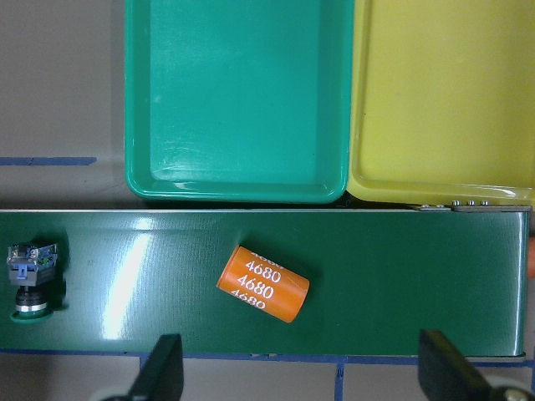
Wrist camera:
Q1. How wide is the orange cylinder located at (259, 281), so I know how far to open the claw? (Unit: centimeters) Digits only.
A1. 4.6

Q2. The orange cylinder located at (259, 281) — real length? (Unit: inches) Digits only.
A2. 3.2

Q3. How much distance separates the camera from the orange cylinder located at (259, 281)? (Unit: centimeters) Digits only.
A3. 37.8

